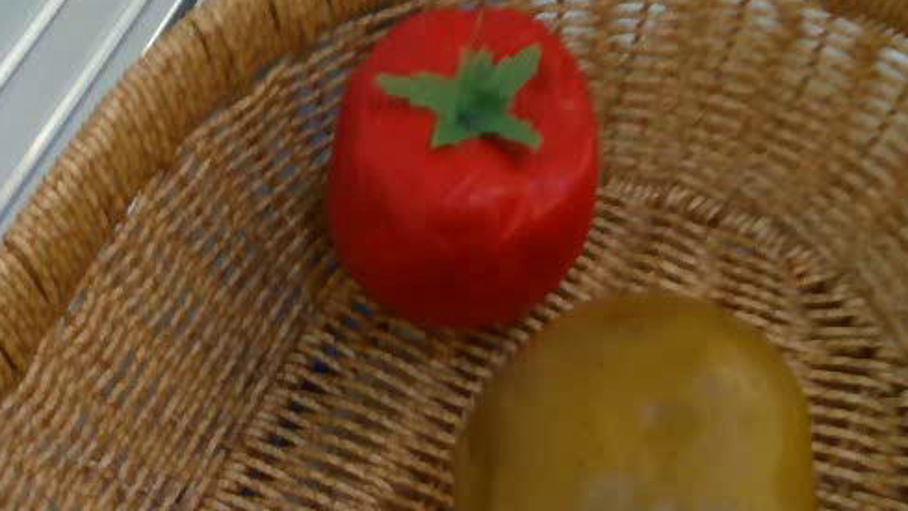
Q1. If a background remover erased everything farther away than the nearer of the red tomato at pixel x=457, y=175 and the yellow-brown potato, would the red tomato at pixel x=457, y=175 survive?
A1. no

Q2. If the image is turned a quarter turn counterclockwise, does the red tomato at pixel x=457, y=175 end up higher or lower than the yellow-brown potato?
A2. lower

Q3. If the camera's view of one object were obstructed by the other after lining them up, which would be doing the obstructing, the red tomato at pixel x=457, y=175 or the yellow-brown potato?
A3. the yellow-brown potato

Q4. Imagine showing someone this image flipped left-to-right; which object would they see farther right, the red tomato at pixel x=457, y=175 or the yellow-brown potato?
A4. the red tomato

